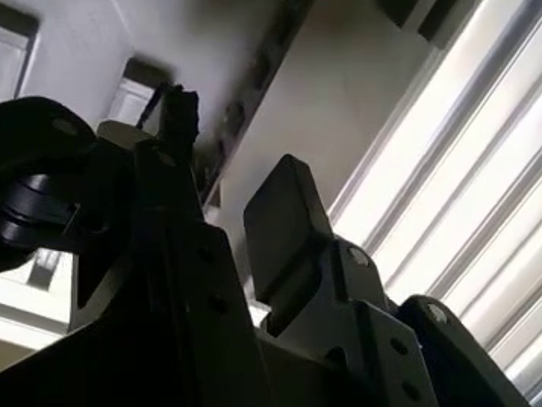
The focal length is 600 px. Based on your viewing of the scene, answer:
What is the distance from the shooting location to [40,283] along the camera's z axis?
246 millimetres

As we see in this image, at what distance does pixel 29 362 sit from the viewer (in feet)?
0.23

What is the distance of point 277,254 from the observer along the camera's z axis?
0.13 meters

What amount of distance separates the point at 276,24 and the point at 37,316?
0.17m

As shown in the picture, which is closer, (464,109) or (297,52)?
(297,52)

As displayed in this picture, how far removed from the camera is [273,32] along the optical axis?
18.6 centimetres

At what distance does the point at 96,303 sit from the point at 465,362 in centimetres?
6.2

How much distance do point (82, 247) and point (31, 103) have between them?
0.03m

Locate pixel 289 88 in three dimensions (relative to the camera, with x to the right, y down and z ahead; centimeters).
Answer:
(0.6, -3.9, 20.1)

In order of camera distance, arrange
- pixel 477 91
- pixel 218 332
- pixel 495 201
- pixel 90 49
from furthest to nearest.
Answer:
pixel 495 201, pixel 477 91, pixel 90 49, pixel 218 332

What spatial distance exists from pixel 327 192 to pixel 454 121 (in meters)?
0.05

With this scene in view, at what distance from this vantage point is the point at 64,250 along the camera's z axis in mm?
101

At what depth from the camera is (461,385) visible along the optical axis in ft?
0.34

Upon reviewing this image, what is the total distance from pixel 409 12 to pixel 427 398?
0.392 ft

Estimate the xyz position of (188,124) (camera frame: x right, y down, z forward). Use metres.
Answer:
(-0.018, -0.017, 0.129)

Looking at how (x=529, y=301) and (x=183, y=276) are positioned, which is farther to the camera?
(x=529, y=301)

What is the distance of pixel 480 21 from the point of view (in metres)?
0.20

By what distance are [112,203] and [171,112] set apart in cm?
3.1

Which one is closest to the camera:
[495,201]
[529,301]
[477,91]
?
[477,91]

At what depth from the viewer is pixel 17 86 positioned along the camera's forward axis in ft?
0.61

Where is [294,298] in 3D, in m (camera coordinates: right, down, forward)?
(0.004, 0.019, 0.122)

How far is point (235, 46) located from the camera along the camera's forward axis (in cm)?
19.1
